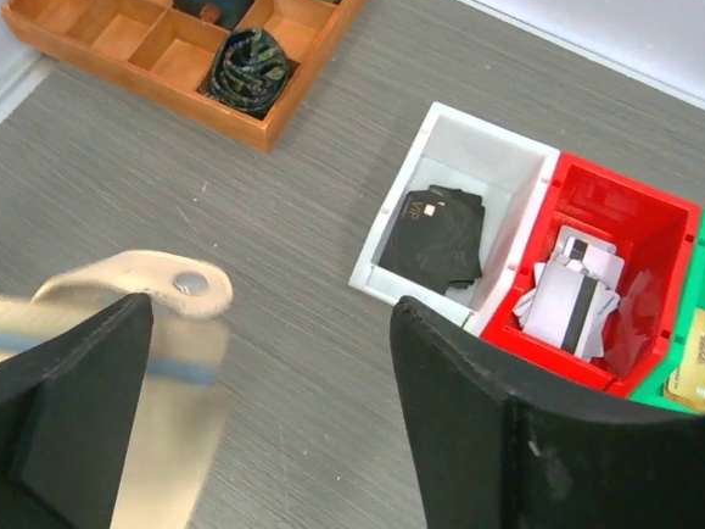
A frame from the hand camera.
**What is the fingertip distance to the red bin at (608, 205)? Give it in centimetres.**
44.9 cm

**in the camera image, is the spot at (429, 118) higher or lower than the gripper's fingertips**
higher

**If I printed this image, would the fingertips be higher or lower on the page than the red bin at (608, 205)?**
lower

